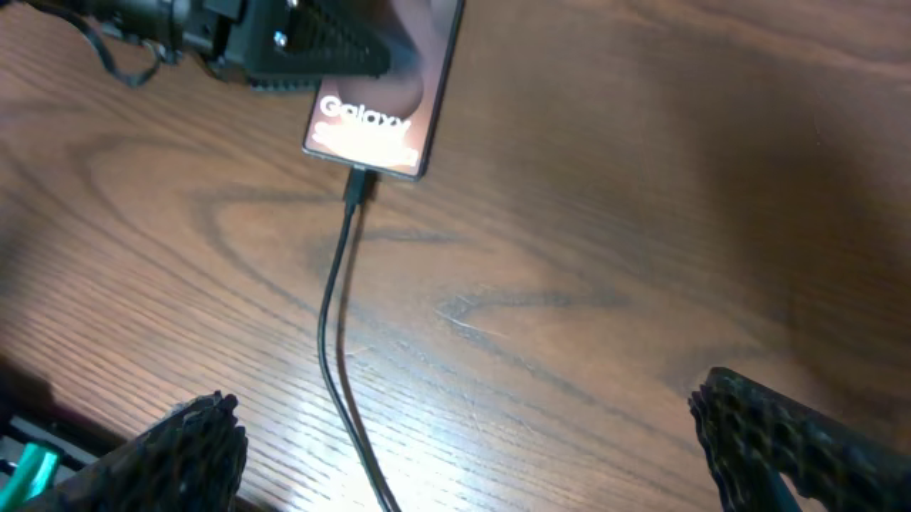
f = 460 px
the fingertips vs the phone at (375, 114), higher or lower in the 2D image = lower
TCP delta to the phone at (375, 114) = left by 0.053 m; up by 0.028 m; forward by 0.248 m
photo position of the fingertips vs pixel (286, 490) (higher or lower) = higher
